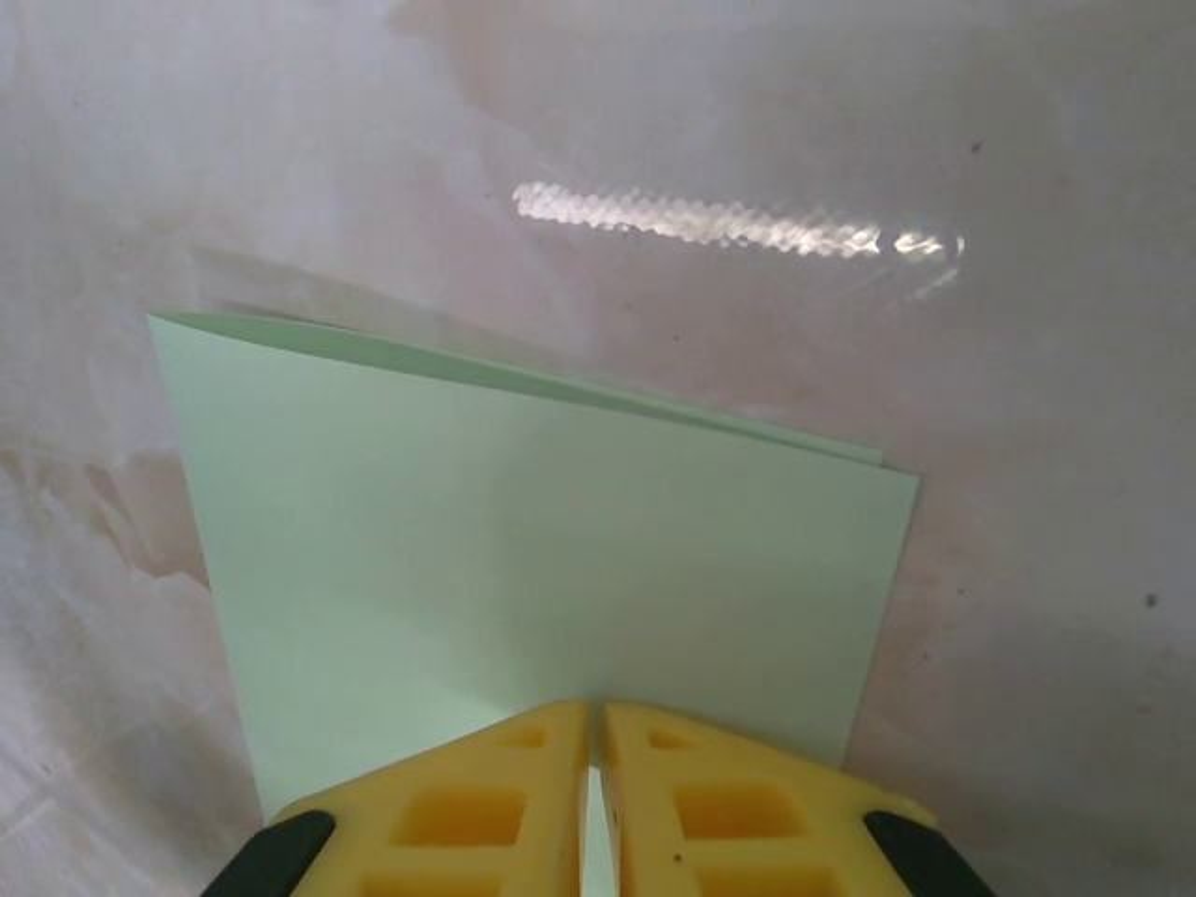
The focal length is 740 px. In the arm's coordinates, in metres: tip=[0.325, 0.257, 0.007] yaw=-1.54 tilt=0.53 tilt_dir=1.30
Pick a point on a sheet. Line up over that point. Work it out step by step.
Sheet: at (544, 542)
Spot straight below the gripper: (603, 734)
Offset right in the image ≈ -0.007 m
Offset up in the image ≈ 0.025 m
Image right, in the arm's axes = (cos(yaw), sin(yaw)) = (cos(-1.54), sin(-1.54)) = (0.031, -1.000)
Image up, in the arm's axes = (-sin(yaw), cos(yaw)) = (1.000, 0.031)
Move = offset right × image right + offset up × image up = -0.007 × (0.031, -1.000) + 0.025 × (1.000, 0.031) = (0.025, 0.008) m
Goal = tip + move = (0.325, 0.257) + (0.025, 0.008) = (0.350, 0.265) m
Length of the move = √(0.025² + 0.008²) = 0.026 m
Already lined up (within 0.02 m)? 0.026 ≥ 0.02, so no
